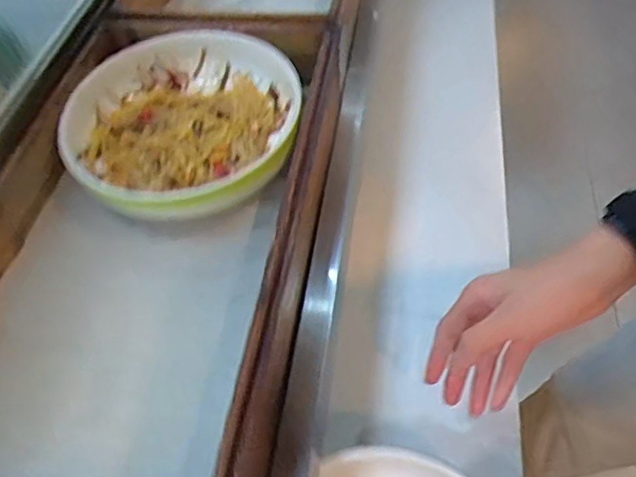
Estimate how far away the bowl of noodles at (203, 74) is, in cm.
56.3
